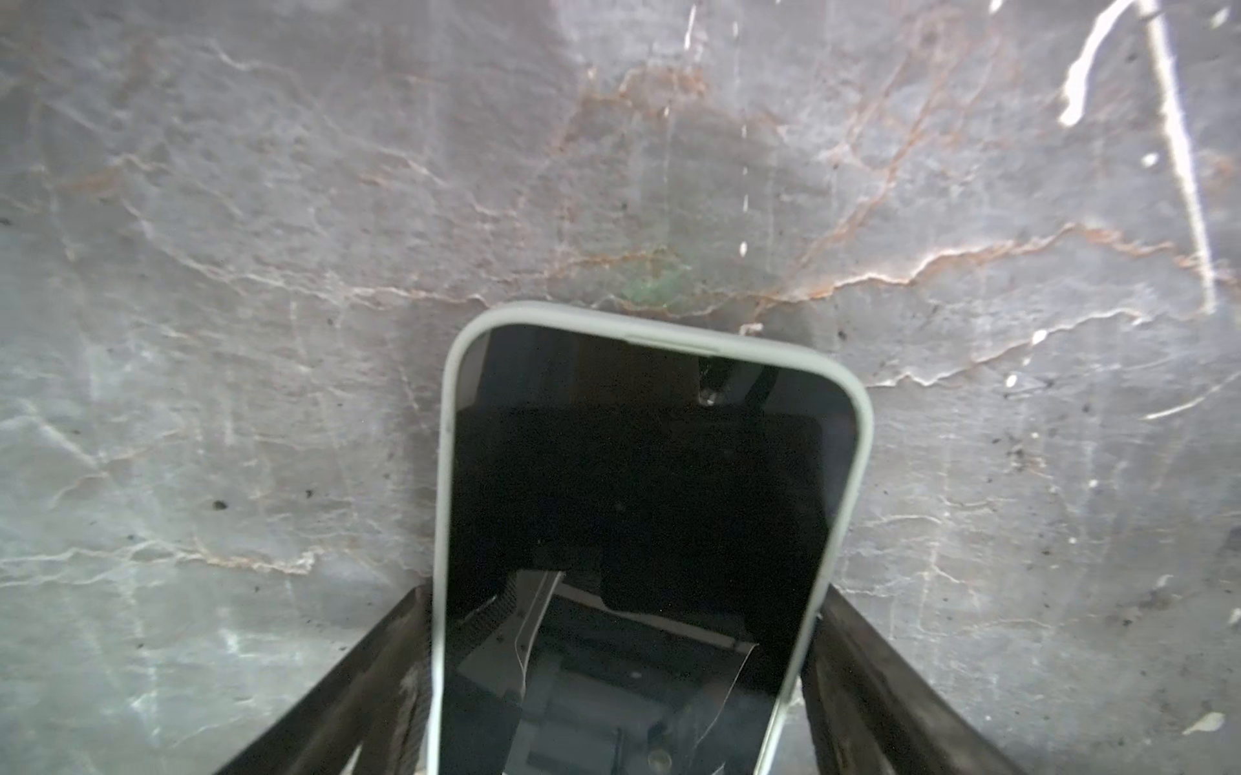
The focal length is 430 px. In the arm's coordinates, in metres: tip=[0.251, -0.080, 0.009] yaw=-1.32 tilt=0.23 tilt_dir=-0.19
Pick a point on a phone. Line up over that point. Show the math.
Phone: pixel (592, 507)
Going straight down, the gripper lands at: (613, 598)
Gap right in the image ≈ -0.005 m
Gap up in the image ≈ 0.028 m
Image right, in the arm's axes = (cos(yaw), sin(yaw)) = (cos(-1.32), sin(-1.32)) = (0.248, -0.969)
Image up, in the arm's axes = (-sin(yaw), cos(yaw)) = (0.969, 0.248)
Move = gap right * image right + gap up * image up = -0.005 * (0.248, -0.969) + 0.028 * (0.969, 0.248) = (0.026, 0.012) m
Target = tip + move = (0.251, -0.080) + (0.026, 0.012) = (0.277, -0.068) m
Distance to move = sqrt(0.026^2 + 0.012^2) = 0.029 m
Lined up before moving (within 0.02 m)? 0.029 >= 0.02, so no
